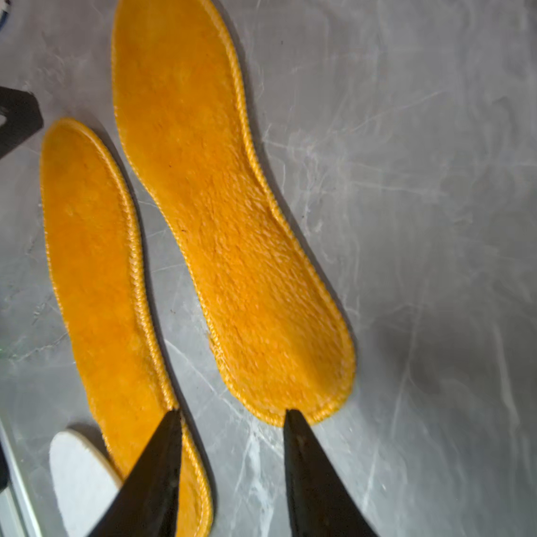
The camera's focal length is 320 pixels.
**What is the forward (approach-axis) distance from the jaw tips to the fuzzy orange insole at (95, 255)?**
About 105 mm.

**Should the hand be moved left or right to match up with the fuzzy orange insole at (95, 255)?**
Left.

